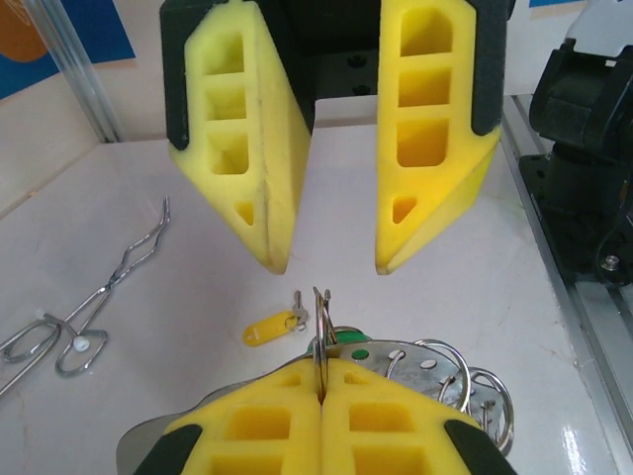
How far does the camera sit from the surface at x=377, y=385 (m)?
0.077 meters
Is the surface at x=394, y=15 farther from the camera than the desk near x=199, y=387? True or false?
false
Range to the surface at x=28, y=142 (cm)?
64.9 centimeters
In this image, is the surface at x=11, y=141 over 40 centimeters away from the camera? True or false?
true
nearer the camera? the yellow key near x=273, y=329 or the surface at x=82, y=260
the yellow key near x=273, y=329
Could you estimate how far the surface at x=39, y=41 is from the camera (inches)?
26.4 inches
